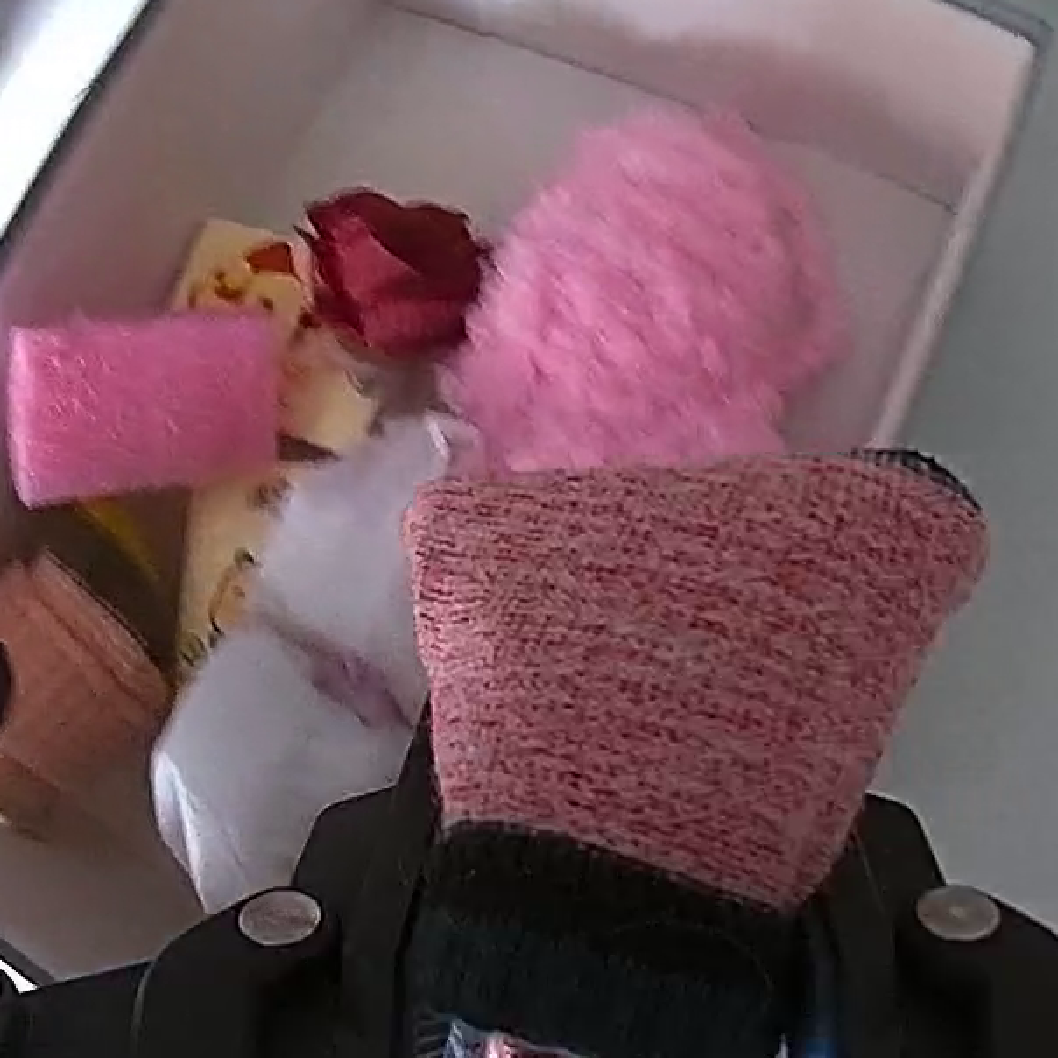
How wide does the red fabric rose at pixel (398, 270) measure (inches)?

1.5 in.

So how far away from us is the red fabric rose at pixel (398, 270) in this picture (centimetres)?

22.9 cm.

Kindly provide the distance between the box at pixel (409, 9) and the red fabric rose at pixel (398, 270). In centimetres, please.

12.7 cm.

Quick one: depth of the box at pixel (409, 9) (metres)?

0.310 m.

